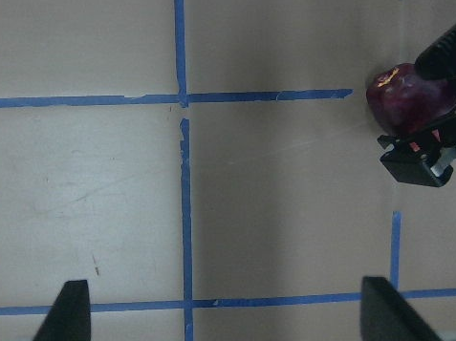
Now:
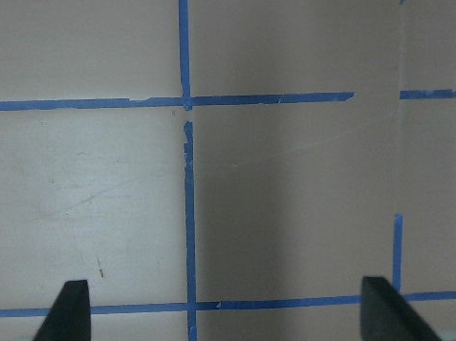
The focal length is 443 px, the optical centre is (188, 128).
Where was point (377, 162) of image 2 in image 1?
[375, 160]
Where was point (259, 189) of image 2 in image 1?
[256, 187]
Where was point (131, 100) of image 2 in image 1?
[126, 97]
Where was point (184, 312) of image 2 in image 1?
[181, 310]
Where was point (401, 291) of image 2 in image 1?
[400, 289]
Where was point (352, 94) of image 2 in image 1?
[350, 91]
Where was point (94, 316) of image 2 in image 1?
[92, 316]
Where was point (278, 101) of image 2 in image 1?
[275, 98]
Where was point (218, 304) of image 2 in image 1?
[215, 301]
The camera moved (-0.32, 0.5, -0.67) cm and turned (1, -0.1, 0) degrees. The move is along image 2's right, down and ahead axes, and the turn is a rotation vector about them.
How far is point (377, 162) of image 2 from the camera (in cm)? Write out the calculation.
Same point in image 1: (375, 160)
Lens distortion: small
Without the rotation = (375, 160) rotated by (-1, 0.1, 0) degrees = (376, 168)
Shift in y = 168 - 162 = 6 px, too small to triangulate
Estimated depth ≈ 49.8 cm
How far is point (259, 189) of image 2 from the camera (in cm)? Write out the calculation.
Same point in image 1: (256, 187)
Lens distortion: small
Without the rotation = (256, 187) rotated by (-1, 0.1, 0) degrees = (257, 195)
Shift in y = 195 - 189 = 6 px, too small to triangulate
Estimated depth ≈ 49.7 cm
